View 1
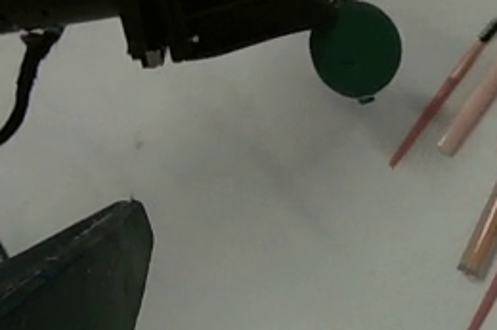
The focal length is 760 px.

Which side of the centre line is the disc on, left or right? Right.
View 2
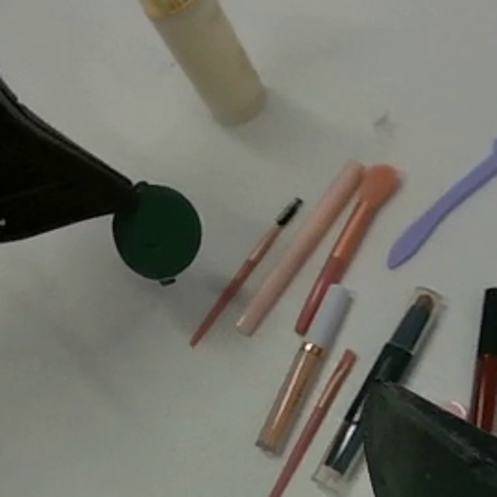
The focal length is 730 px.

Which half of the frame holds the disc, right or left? Left.
